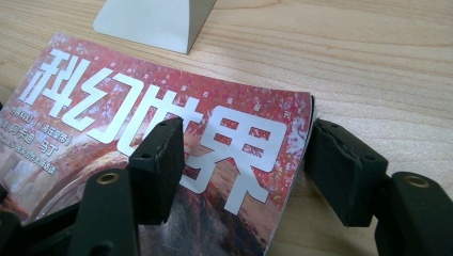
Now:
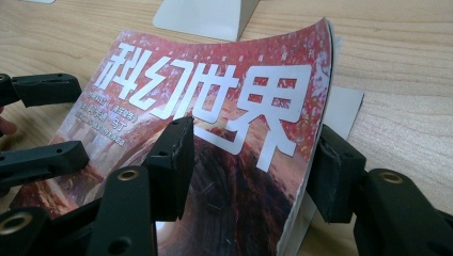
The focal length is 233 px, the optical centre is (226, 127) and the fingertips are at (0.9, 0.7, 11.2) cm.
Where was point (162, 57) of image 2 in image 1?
[103, 68]
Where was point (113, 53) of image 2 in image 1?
[44, 61]
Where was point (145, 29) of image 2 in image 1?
[84, 33]
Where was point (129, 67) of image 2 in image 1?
[63, 79]
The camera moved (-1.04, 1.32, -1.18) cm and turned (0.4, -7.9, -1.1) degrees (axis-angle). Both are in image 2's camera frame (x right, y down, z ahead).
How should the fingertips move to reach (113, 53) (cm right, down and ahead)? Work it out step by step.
In image 1: (44, 61)
Lens distortion: small
With the camera's turn undone = (44, 61) rotated by (-0.4, 7.9, 1.1) degrees = (92, 66)
Shift in x = 92 - 113 = -21 px
Pixels from centre = 92 - 226 = -134 px
Depth = (focal length · move right - pixels from centre · move ahead) / shift = (233 · (-1.04) - (-134) · (-1.18)) / (-21) = (-242.32 - 158.12) / (-21) = -400.44 / (-21) = 19.1 cm
Right of the camera = (x - centre x) · depth / focal length = (113 - 226) · 19.1 / 233 = -9.3 cm
Down from the camera = (y - centre y) · depth / focal length = (53 - 127) · 19.1 / 233 = -6.1 cm
Offset = (right, down, depth) - fingertips = (-9.3, -6.1, 19.1) - (0.9, 0.7, 11.2) = (-10.2, -6.8, 7.9) cm
Between the fingers? no
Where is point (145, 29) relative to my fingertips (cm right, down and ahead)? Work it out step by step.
In image 1: (84, 33)
Lens distortion: small, but the point shifts too little to triangulate reliably
Estimated depth ≈ 19.2 cm
Right of the camera = (x - centre x) · depth / focal length = (145 - 226) · 19.2 / 233 = -6.7 cm
Down from the camera = (y - centre y) · depth / focal length = (29 - 127) · 19.2 / 233 = -8.1 cm
Offset = (right, down, depth) - fingertips = (-6.7, -8.1, 19.2) - (0.9, 0.7, 11.2) = (-7.6, -8.8, 8.0) cm
Between the fingers? no
